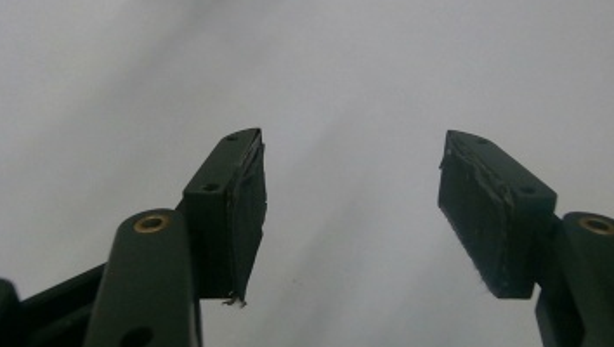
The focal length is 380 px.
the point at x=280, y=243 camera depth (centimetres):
17
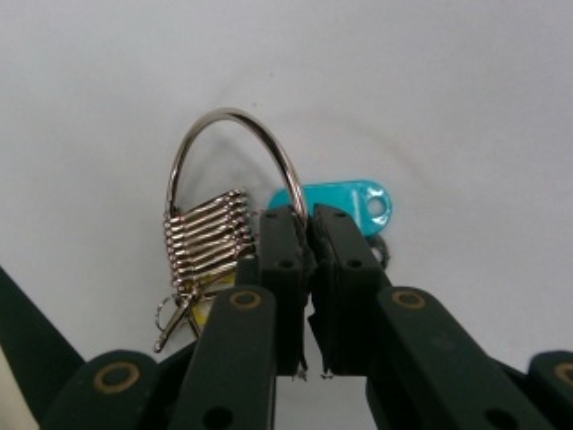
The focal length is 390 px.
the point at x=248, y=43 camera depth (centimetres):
16
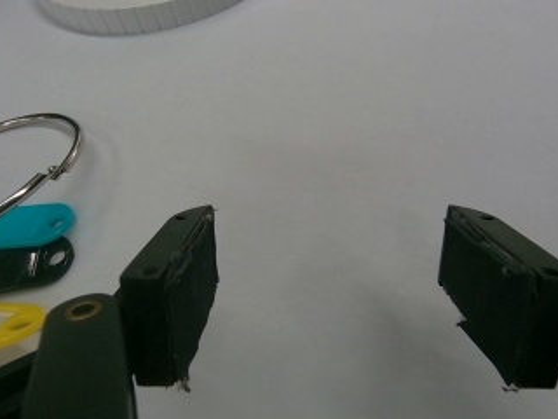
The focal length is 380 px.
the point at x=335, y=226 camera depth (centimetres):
15
